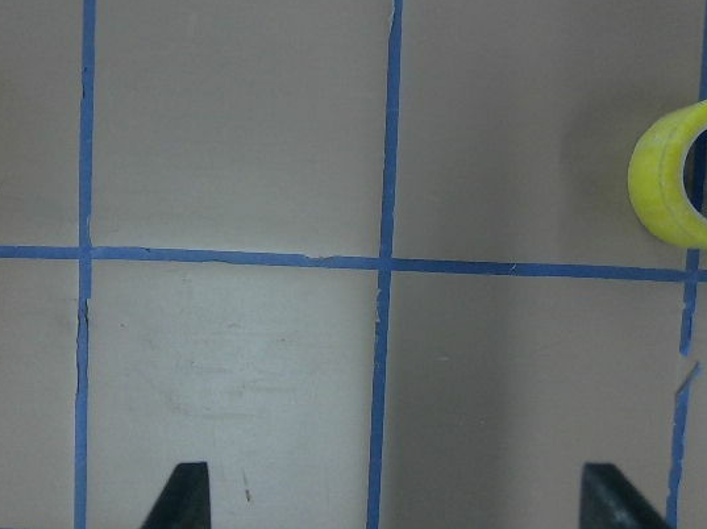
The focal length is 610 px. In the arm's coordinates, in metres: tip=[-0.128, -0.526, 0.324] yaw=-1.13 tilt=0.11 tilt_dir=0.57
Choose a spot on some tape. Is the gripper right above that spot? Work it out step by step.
Tape: pixel (660, 200)
Spot straight below the gripper: (368, 327)
Error right in the picture ≈ 0.210 m
Error up in the picture ≈ 0.092 m
Picture right, in the arm's axes = (cos(yaw), sin(yaw)) = (cos(-1.13), sin(-1.13)) = (0.427, -0.904)
Picture up, in the arm's axes = (-sin(yaw), cos(yaw)) = (0.904, 0.427)
Move = error right × picture right + error up × picture up = 0.210 × (0.427, -0.904) + 0.092 × (0.904, 0.427) = (0.173, -0.151) m
New position = tip + move = (-0.128, -0.526) + (0.173, -0.151) = (0.045, -0.677) m
Distance to move = √(0.173² + (-0.151)²) = 0.230 m
Lined up (within 0.02 m)? 0.230 ≥ 0.02, so no
